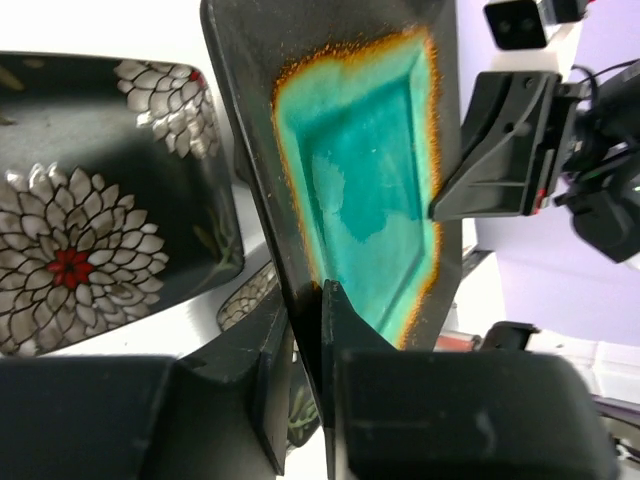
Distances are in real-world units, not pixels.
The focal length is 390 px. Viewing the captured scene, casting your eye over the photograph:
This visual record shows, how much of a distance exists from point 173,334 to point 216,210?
0.115 m

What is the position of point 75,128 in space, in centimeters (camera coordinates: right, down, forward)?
(-17.9, -8.4, 27.9)

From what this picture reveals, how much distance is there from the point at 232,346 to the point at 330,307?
0.115ft

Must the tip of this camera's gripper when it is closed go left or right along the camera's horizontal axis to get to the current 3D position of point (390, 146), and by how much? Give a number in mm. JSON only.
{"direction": "right", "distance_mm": 42}

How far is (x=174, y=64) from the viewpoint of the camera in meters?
0.309

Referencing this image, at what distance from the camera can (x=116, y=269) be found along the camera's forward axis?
295 mm

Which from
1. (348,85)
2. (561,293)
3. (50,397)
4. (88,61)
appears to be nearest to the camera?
(50,397)

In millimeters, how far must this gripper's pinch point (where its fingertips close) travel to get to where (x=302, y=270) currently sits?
17

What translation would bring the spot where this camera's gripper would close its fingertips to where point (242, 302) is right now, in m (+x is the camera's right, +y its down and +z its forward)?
(-0.070, 0.038, 0.220)

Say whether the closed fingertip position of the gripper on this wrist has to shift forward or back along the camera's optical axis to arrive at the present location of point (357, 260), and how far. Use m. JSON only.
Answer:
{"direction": "forward", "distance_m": 0.039}

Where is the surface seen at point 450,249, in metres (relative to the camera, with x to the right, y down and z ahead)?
(0.095, 0.003, 0.290)

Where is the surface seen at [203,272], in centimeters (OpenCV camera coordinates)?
(-10.4, 2.4, 33.9)

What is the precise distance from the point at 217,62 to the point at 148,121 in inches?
9.14

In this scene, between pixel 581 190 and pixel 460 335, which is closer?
pixel 581 190

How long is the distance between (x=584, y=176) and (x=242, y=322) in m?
0.343

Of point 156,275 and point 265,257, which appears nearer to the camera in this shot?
point 156,275

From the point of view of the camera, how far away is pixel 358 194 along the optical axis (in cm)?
18.6

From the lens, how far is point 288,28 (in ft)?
0.439

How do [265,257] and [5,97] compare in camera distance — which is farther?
[265,257]

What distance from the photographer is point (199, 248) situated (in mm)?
340

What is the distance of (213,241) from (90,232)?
0.097 meters

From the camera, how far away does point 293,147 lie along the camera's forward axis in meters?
0.141

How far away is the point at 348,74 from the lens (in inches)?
6.63

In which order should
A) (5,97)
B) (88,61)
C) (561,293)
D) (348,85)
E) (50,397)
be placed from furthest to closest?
(561,293), (88,61), (5,97), (348,85), (50,397)

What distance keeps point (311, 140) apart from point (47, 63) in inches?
8.56

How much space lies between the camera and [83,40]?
0.286 m

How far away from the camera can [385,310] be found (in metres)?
0.217
